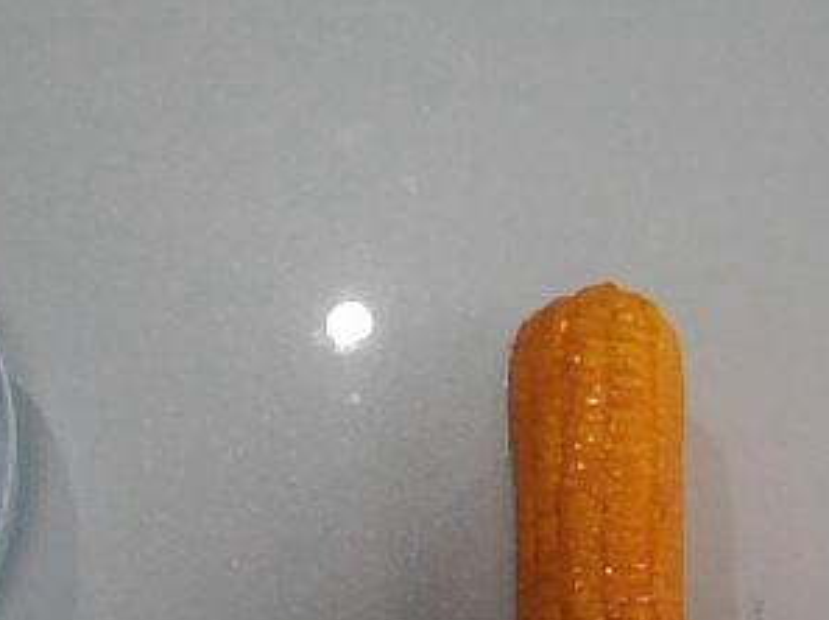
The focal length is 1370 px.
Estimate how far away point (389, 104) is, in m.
0.416
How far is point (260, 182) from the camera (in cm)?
40.6
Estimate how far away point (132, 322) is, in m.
0.387
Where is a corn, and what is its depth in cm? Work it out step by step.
Position in the image: (595, 392)
Opposite edges: (516, 576), (681, 574)
Size in the image = sqrt((681 - 516)**2 + (576 - 574)**2) = 165 px
Actual size ~ 3.6 cm
Depth = focal length * actual size / size in the image = 1370 * 3.6 / 165 = 29.9 cm
